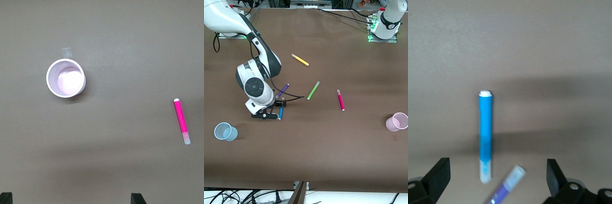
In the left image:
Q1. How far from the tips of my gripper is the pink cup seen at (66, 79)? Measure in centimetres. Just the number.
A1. 43.4

